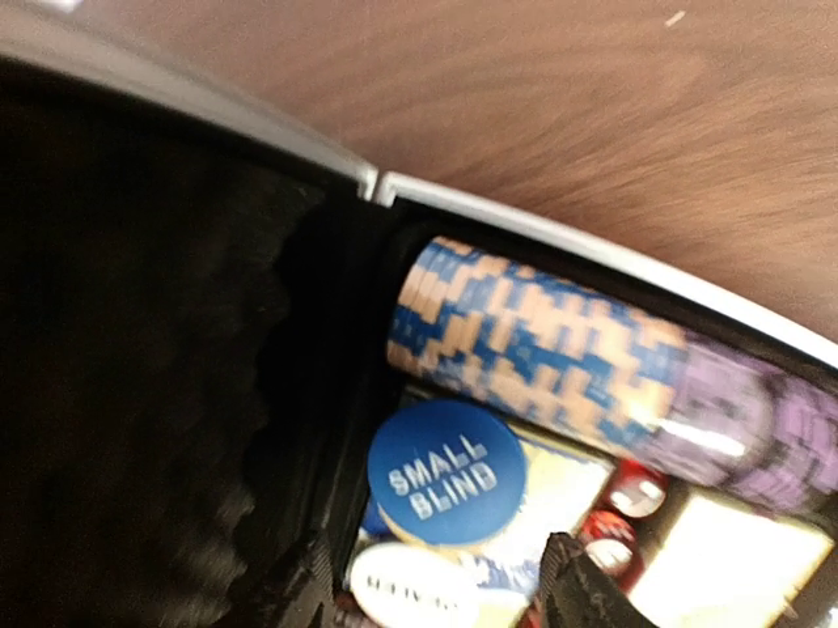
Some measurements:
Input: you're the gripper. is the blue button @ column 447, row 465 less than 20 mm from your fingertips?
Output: No.
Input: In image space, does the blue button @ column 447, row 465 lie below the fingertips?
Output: No.
